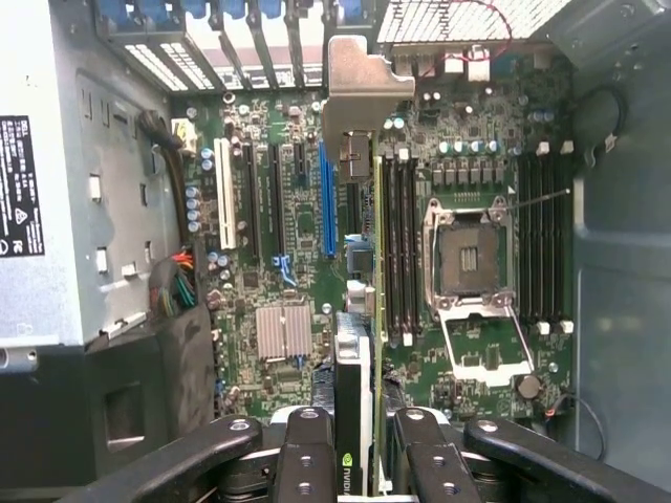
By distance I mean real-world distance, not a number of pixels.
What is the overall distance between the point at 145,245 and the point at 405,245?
7.74 inches

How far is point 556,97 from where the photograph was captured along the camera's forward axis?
339 millimetres

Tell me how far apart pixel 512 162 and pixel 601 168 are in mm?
65

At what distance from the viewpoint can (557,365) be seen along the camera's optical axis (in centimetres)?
35.9

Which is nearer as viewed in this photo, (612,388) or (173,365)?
(173,365)

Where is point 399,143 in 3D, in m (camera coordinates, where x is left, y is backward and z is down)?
(-0.053, -0.336, -0.092)

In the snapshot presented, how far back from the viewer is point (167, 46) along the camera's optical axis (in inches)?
9.34

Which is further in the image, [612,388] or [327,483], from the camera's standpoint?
[612,388]

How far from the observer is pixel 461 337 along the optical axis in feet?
1.161

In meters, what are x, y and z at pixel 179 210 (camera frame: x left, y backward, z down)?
(0.124, -0.330, -0.037)

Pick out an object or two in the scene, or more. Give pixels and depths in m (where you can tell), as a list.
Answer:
- empty processor socket (470,252): 0.346 m
- card (363,95)
- motherboard (282,240): 0.338 m

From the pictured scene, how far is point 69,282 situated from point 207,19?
0.153 m

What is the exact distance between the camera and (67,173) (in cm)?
19.2

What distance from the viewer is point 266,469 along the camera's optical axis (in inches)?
3.73

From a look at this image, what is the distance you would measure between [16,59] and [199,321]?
18.1 cm

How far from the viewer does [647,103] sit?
0.268m

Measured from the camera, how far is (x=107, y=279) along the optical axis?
0.223 m

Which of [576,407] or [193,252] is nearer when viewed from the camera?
[193,252]
